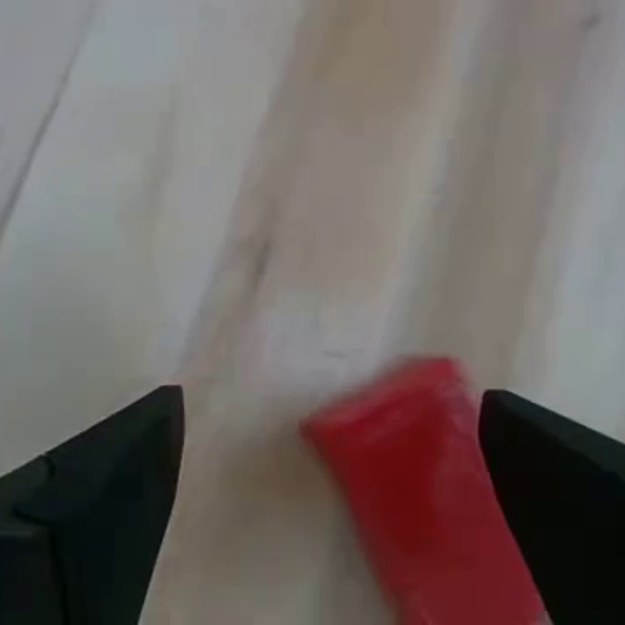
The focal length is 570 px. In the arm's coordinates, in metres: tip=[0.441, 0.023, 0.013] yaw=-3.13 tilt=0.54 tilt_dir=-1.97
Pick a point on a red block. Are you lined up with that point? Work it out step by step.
Red block: pixel (394, 436)
Going straight down, the gripper lands at: (304, 407)
Offset right in the image ≈ 0.019 m
Offset up in the image ≈ -0.006 m
Image right, in the arm's axes = (cos(yaw), sin(yaw)) = (cos(-3.13), sin(-3.13)) = (-1.000, -0.012)
Image up, in the arm's axes = (-sin(yaw), cos(yaw)) = (0.012, -1.000)
Move = offset right · image right + offset up · image up = 0.019 · (-1.000, -0.012) + (-0.006) · (0.012, -1.000) = (-0.019, 0.006) m
Goal = tip + move = (0.441, 0.023) + (-0.019, 0.006) = (0.422, 0.029) m
Distance to move = √((-0.019)² + 0.006²) = 0.01992 m
Lined up (within 0.02 m)? 0.01992 < 0.02, so yes
